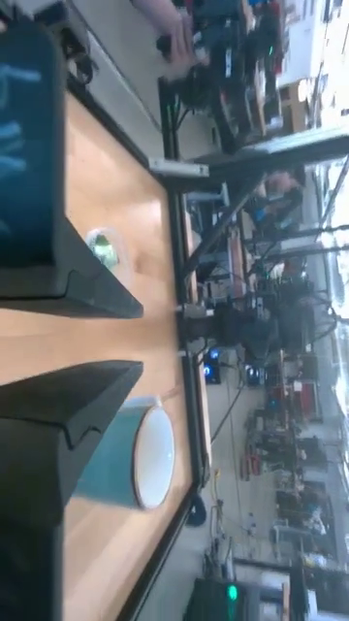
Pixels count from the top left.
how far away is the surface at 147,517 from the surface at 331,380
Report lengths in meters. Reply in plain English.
Looks like 4.70 m.

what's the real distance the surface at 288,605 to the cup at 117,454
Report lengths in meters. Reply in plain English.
Around 4.06 m, point to point.

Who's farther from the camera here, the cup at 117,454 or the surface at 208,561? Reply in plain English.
the surface at 208,561

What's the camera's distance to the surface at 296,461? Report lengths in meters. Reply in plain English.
The depth is 4.45 m.

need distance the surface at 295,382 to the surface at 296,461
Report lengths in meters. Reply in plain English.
I'd say 1.10 m.

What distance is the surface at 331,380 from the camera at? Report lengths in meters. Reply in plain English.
Roughly 4.54 m from the viewpoint.

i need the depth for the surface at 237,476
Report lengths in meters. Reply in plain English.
About 4.29 m from the camera.

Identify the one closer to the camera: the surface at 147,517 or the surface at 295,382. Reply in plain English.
The surface at 147,517, I think.

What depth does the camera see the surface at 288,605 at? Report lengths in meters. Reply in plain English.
The camera is 3.02 m from the surface at 288,605.

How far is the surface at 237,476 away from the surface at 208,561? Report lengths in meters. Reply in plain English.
I get 1.07 m.

